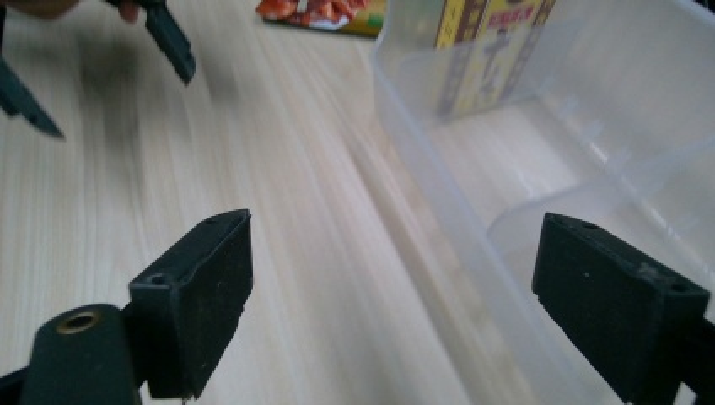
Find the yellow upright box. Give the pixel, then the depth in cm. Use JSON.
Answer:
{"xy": [488, 51], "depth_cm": 21.6}

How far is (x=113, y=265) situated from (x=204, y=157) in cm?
8.2

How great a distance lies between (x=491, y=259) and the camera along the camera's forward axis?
0.154 metres

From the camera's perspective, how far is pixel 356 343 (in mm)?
180

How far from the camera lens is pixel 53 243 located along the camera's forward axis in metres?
0.203

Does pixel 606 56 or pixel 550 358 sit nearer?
pixel 550 358

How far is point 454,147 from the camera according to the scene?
0.814 ft

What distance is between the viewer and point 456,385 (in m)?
0.171

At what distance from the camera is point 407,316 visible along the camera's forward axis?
0.616ft

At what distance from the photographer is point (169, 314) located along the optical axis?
0.201ft

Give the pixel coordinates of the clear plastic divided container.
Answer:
(538, 169)

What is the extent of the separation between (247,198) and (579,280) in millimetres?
185

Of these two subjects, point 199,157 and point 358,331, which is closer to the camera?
point 358,331

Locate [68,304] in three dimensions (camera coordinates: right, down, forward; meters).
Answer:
(-0.147, 0.052, 0.186)

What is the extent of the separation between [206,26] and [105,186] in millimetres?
169

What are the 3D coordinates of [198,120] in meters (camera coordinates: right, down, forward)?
(-0.111, -0.057, 0.255)

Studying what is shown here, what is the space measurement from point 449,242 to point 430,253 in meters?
0.013

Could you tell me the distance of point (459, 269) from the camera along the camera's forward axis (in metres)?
0.202

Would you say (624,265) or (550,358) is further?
(550,358)
